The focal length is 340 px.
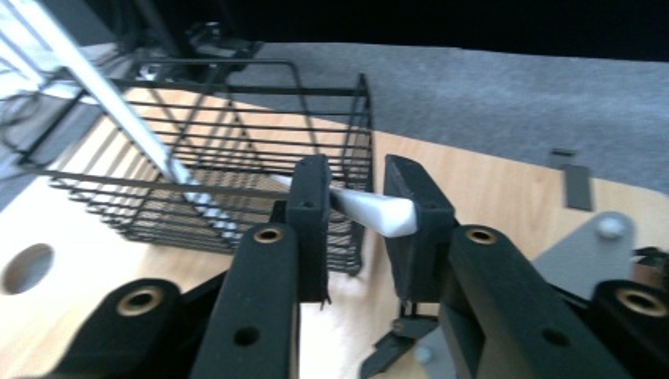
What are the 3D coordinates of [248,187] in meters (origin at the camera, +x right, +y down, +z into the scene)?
(-0.081, -0.002, 0.324)

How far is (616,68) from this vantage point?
3.895 ft

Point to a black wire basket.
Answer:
(237, 149)

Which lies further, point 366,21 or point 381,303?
point 366,21

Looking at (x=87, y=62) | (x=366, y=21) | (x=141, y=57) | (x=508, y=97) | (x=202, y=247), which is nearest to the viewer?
(x=87, y=62)

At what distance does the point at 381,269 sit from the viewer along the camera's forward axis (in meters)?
0.273

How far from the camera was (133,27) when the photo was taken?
4.598 ft

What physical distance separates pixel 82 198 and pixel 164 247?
8.4 cm

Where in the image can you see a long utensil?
(371,212)

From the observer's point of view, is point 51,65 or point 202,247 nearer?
point 202,247

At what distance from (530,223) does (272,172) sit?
225 millimetres

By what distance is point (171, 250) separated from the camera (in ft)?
1.011

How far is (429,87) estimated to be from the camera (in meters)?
1.267

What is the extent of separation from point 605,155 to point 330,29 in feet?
3.110

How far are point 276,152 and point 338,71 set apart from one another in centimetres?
115.8

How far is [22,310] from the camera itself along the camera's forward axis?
0.292 m

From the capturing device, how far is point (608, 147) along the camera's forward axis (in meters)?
1.017

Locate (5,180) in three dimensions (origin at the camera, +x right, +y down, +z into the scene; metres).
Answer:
(-1.238, -0.033, 1.281)

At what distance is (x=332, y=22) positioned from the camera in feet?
3.791
